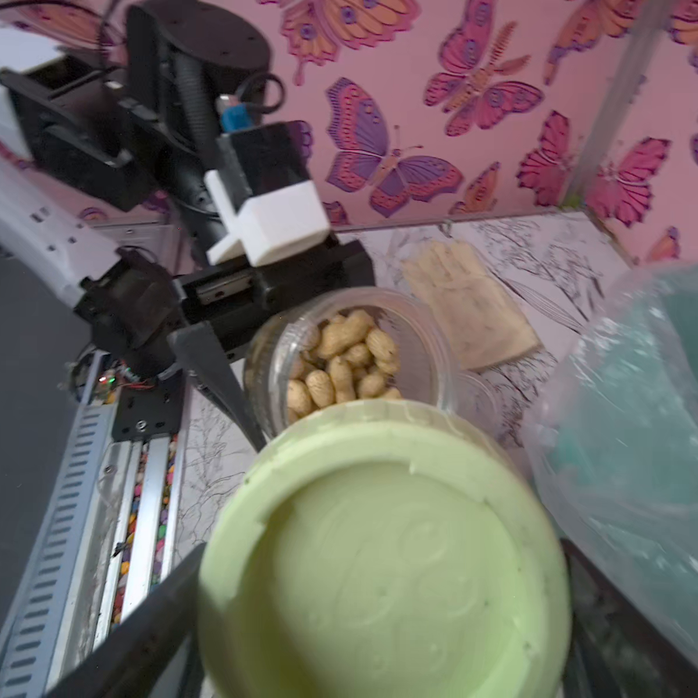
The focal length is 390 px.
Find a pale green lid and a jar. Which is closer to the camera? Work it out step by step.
Pale green lid: at (385, 573), depth ≈ 8.7 cm
Jar: at (273, 347), depth ≈ 20.3 cm
Depths: 8.7 < 20.3
Closer: pale green lid
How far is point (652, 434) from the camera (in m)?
0.209
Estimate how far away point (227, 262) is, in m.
0.222
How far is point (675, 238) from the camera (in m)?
0.634
